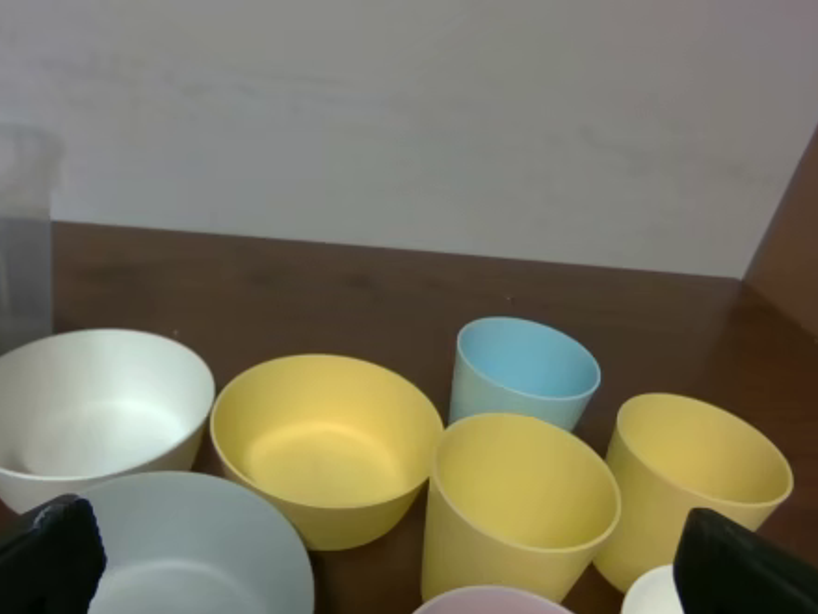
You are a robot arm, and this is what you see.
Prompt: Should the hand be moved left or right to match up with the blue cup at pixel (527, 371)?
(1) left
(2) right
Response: 2

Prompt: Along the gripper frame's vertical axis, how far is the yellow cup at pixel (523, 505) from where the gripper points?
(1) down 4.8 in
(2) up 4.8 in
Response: 1

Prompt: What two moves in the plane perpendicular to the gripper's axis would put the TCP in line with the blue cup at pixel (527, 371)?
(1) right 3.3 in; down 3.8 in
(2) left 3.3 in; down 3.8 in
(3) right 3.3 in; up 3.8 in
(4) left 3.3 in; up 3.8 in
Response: 1

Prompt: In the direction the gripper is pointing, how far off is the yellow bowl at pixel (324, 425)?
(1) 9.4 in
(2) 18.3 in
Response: 1

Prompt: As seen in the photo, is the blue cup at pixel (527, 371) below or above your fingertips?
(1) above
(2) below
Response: 1

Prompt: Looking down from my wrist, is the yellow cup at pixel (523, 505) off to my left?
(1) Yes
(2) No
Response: 2

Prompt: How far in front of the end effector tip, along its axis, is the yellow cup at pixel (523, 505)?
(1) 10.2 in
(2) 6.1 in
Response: 2

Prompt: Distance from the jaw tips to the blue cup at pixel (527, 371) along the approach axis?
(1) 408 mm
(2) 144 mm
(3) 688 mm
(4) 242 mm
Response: 4

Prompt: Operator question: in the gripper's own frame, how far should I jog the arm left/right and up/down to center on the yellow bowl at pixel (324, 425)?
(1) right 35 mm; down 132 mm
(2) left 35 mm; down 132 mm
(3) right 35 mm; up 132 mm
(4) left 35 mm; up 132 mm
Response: 2

